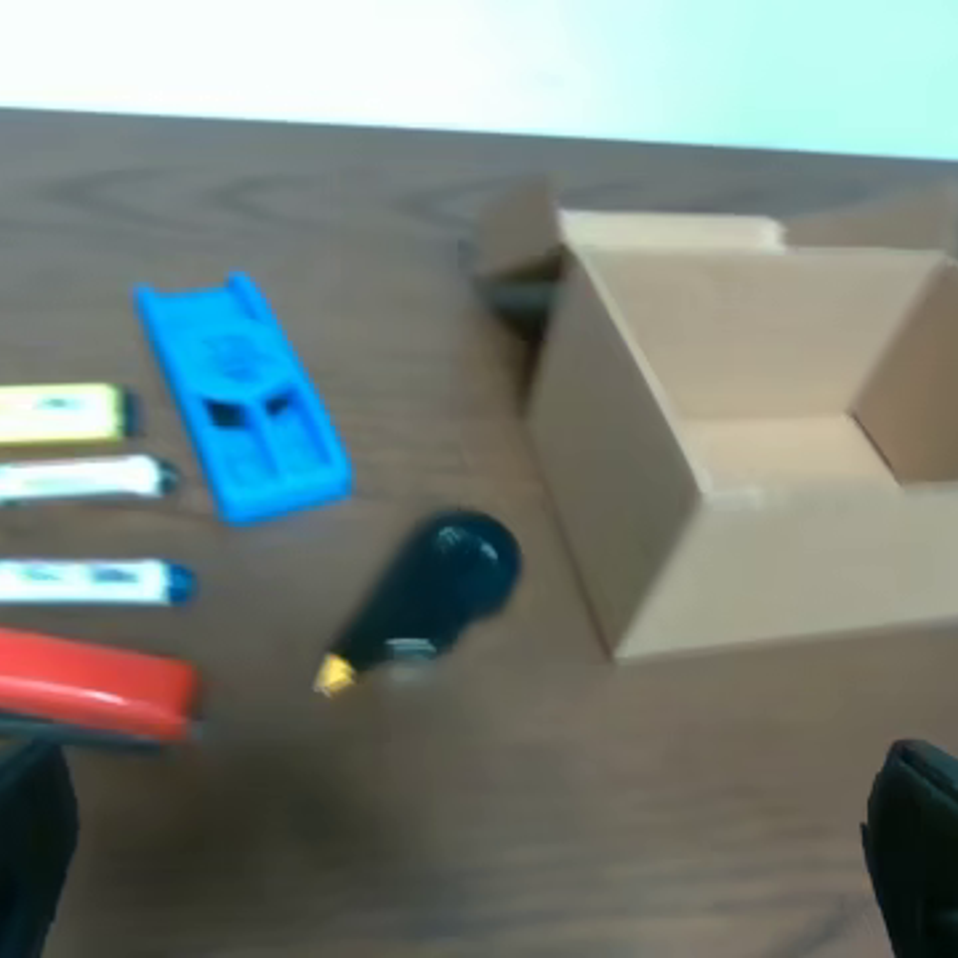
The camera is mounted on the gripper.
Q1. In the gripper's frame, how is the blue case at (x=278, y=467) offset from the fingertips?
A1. 7.5 cm to the left, 7.6 cm down, 24.4 cm forward.

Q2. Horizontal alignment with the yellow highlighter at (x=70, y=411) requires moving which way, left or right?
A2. Left.

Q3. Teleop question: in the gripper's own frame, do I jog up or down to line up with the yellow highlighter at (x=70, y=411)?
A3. Down.

